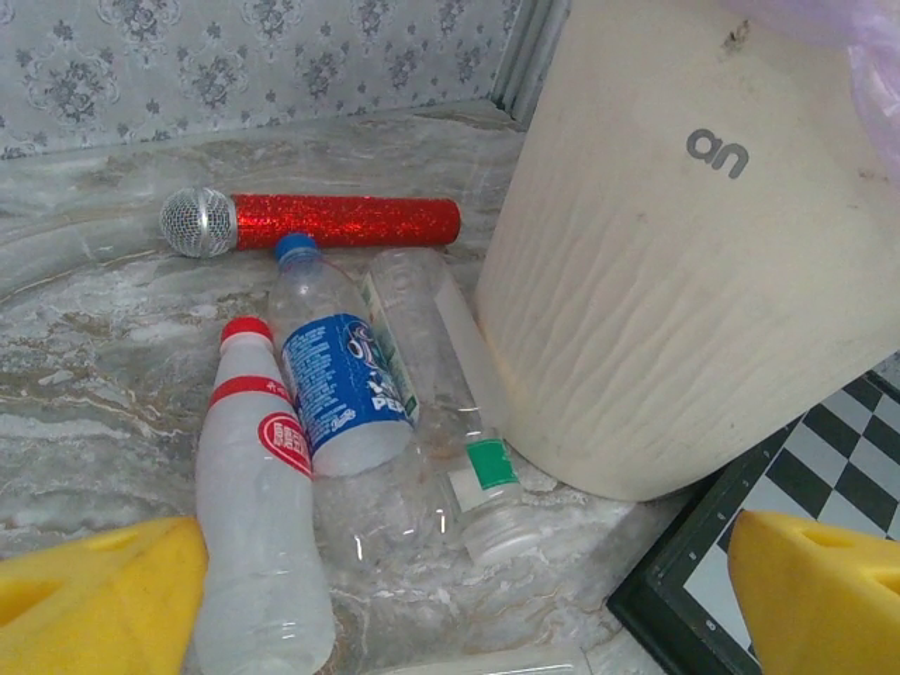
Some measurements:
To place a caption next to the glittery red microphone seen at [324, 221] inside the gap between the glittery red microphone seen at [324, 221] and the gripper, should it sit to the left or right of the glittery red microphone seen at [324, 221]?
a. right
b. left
a. right

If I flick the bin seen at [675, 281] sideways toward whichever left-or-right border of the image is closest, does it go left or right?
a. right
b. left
a. right

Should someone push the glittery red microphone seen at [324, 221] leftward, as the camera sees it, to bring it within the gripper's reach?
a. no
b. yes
a. no

